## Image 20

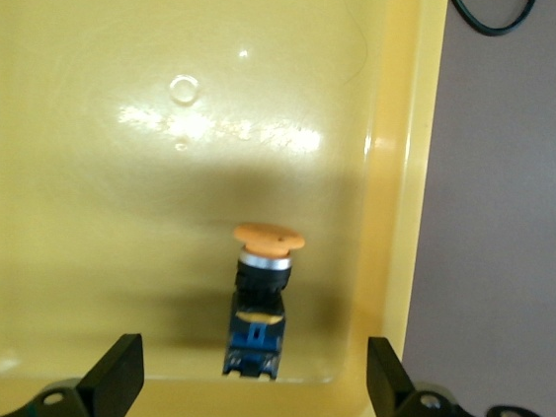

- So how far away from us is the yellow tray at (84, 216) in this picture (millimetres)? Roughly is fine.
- The camera is 215 millimetres from the yellow tray at (84, 216).
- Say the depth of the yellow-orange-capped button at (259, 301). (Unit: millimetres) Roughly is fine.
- It's about 197 millimetres away.
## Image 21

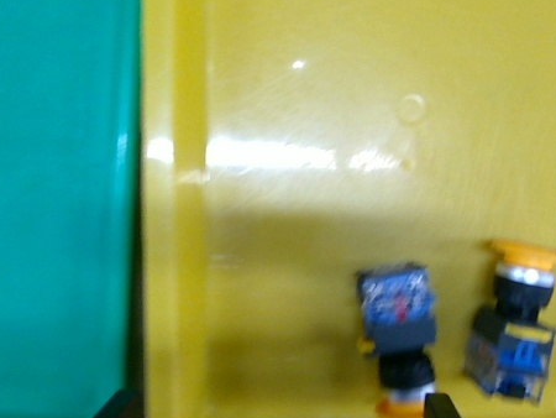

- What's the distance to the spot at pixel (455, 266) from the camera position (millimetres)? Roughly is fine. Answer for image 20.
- It's about 241 millimetres away.
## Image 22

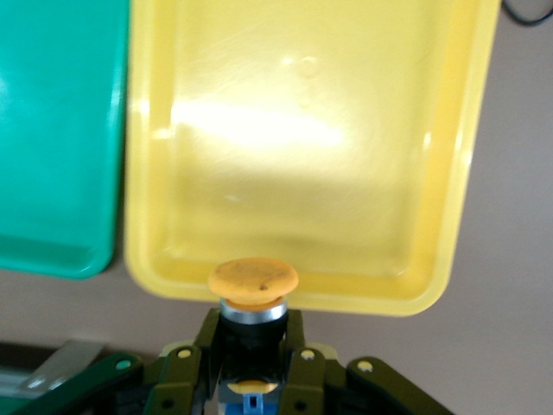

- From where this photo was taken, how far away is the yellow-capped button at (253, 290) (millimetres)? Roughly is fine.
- Maybe 135 millimetres.
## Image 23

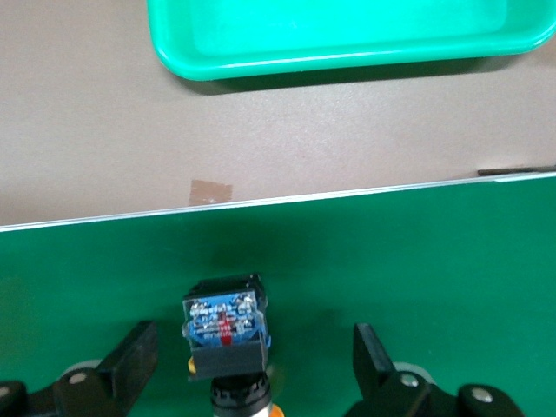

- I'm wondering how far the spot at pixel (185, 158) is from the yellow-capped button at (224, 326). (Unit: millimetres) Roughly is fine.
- It comes to 137 millimetres.
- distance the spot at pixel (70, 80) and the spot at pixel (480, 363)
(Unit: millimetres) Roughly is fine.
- 309 millimetres
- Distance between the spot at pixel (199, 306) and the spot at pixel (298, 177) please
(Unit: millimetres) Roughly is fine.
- Looks like 126 millimetres.
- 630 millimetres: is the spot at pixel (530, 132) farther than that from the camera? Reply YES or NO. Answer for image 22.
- NO
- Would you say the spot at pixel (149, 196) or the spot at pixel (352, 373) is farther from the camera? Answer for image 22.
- Probably the spot at pixel (149, 196).
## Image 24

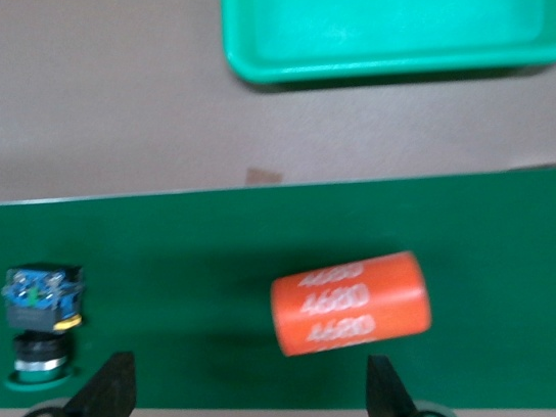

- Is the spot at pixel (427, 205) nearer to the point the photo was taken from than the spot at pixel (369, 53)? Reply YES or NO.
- YES
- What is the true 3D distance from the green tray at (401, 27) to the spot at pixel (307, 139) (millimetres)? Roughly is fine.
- roughly 109 millimetres
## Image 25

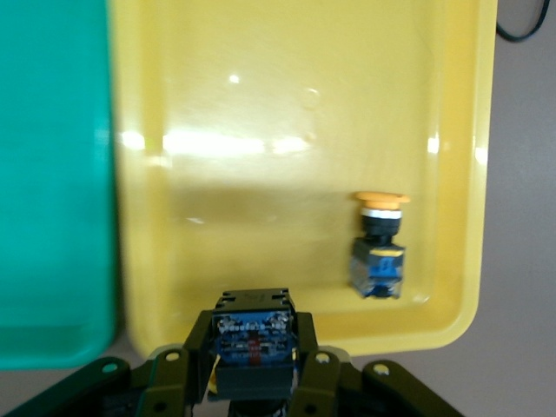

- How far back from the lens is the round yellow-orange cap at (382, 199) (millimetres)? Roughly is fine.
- The camera is 251 millimetres from the round yellow-orange cap at (382, 199).
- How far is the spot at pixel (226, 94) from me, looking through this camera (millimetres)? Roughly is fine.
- I'd say 246 millimetres.
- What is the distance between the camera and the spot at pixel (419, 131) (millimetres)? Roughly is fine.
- Somewhere near 272 millimetres.
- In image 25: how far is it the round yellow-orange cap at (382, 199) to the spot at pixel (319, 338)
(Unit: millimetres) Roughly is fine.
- It comes to 117 millimetres.
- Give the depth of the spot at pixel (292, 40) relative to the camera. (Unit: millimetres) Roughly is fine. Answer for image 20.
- 212 millimetres, roughly.
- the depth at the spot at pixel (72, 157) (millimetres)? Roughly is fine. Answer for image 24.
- That's 337 millimetres.
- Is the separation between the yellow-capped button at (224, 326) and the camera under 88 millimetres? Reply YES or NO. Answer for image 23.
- NO
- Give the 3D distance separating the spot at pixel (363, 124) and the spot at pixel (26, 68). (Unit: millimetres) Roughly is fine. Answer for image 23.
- roughly 234 millimetres
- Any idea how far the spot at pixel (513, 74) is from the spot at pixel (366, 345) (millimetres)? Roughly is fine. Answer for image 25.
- Roughly 255 millimetres.
